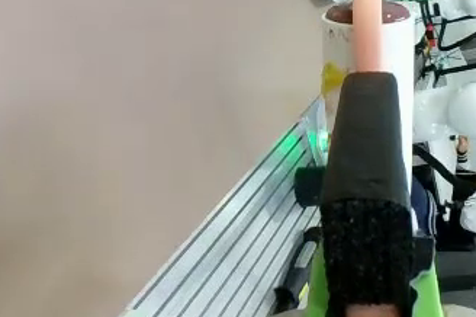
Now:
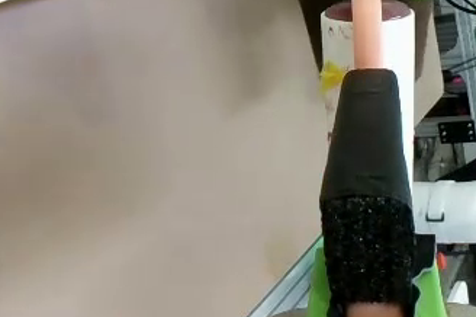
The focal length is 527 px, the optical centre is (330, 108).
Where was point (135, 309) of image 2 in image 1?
[210, 100]
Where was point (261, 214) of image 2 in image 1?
[278, 63]
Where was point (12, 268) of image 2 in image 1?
[138, 32]
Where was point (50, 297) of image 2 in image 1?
[160, 65]
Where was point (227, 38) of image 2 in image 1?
out of view
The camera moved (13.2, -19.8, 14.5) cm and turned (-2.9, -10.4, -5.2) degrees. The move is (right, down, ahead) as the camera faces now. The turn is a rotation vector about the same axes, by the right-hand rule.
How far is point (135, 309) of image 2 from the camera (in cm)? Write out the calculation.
In image 1: (210, 100)
Lens distortion: too large to triangulate
Depth by eye: about 37.6 cm
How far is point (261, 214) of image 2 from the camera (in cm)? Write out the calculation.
In image 1: (278, 63)
Lens distortion: small
Corrected for the turn = (278, 63) rotated by (2.9, 10.4, 5.2) degrees = (379, 36)
Disparity in y = 36 - 214 = -178 px
Pixels from centre = 36 - 108 = -72 px
Depth = (focal length * move down - pixels from centre * move ahead) / disparity = (527 * (-19.8) - (-72) * 14.5) / (-178) = (-10434.6 - (-1044)) / (-178) = -9390.6 / (-178) = 52.8 cm
